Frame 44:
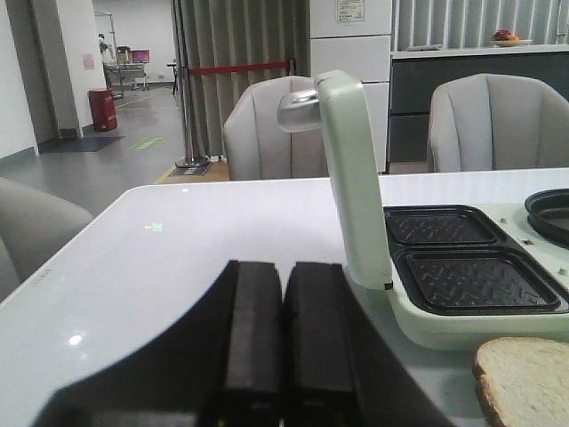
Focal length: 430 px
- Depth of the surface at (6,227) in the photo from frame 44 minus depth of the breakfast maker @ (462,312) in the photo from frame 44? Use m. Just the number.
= 0.338
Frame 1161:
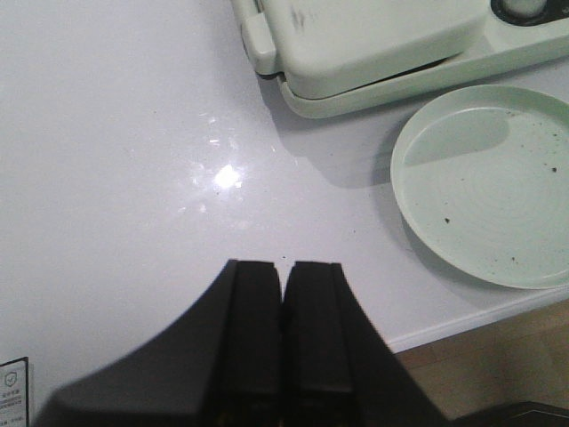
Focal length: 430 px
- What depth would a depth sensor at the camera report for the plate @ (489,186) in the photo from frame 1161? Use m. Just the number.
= 0.368
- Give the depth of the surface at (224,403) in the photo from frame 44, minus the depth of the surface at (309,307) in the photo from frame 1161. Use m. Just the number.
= -0.022
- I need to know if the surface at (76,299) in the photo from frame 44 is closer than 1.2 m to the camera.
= Yes.
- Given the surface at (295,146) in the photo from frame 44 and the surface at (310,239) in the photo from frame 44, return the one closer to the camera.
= surface at (310,239) in the photo from frame 44
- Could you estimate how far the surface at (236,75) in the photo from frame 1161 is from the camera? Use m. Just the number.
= 0.459
